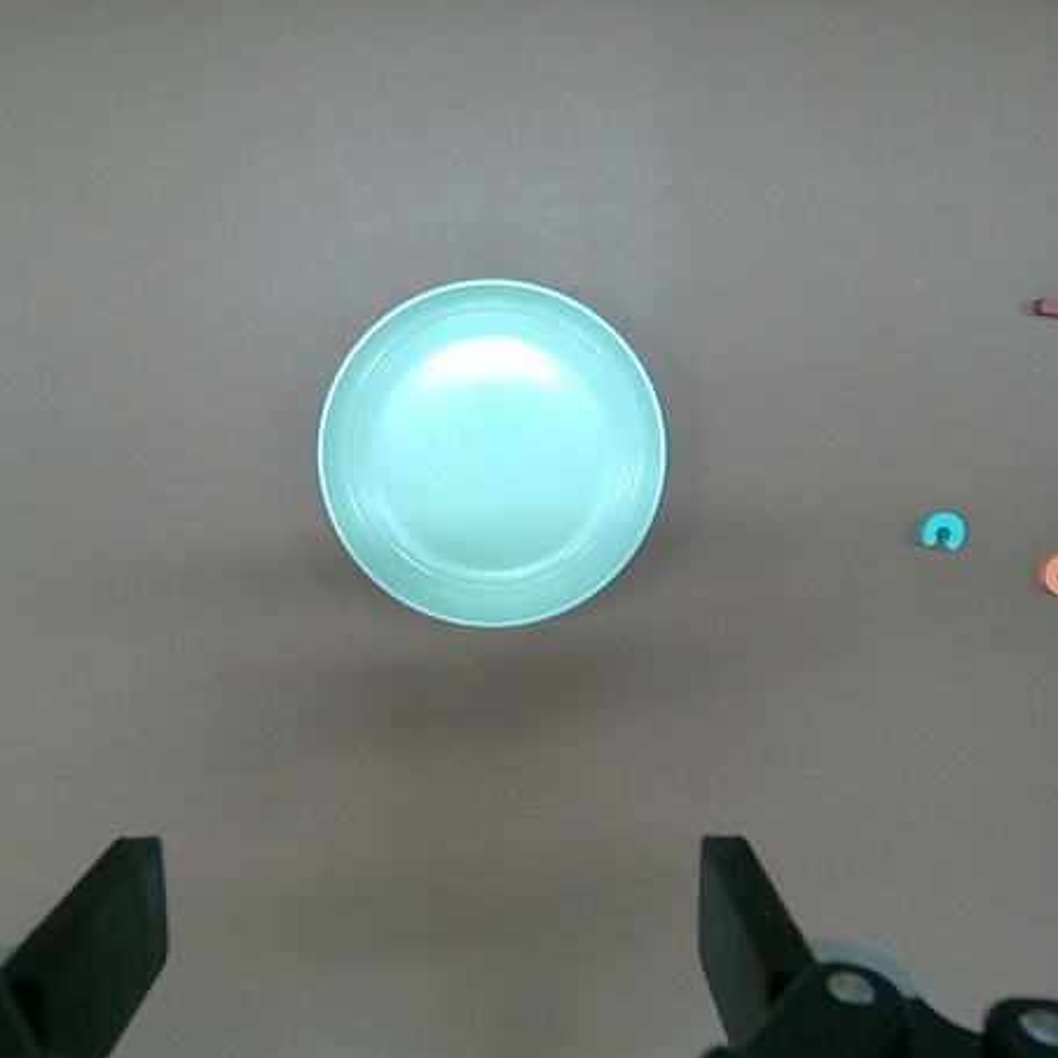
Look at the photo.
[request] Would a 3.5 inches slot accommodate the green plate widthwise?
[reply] No.
